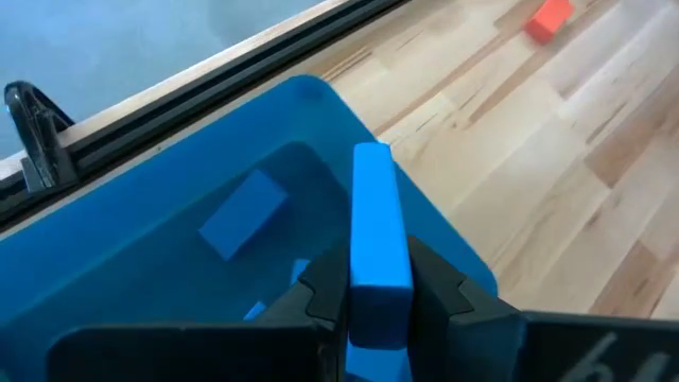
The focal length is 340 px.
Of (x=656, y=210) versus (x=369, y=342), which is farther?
(x=656, y=210)

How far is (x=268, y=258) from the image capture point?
0.25m

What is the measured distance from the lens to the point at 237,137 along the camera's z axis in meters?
0.23

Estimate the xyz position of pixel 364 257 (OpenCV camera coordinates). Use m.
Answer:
(0.006, 0.015, 0.084)

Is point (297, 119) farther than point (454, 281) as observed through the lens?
Yes

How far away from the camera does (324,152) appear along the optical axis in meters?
0.28

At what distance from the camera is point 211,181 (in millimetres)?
251

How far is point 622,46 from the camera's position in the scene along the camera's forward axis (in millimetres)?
407

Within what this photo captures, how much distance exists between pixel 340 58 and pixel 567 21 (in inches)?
11.48

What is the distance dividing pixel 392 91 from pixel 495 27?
162mm

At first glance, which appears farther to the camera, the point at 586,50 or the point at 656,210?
the point at 586,50

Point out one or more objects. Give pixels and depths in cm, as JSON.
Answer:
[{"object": "red-orange block", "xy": [550, 18], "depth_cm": 37.4}, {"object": "black rail", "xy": [212, 74], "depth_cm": 27.1}, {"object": "blue bar block", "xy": [376, 228], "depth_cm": 9.4}]

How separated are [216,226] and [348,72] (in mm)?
180

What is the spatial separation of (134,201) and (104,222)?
0.02m

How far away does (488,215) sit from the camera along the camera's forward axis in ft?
0.97

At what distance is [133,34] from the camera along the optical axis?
1.10 metres

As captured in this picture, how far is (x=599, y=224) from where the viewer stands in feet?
1.03

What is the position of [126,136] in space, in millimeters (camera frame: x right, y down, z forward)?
(-150, -40, 238)
